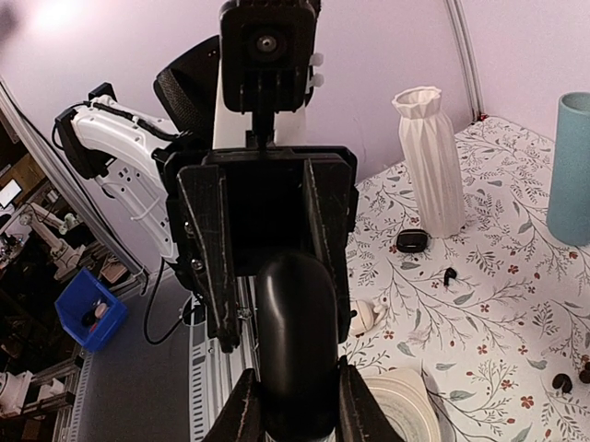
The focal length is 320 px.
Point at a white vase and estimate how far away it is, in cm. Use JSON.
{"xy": [430, 157], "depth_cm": 39.9}
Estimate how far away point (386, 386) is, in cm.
33.4
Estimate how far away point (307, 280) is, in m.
0.083
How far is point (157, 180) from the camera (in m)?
0.296
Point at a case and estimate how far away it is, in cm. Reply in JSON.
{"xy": [297, 342], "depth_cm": 7.8}
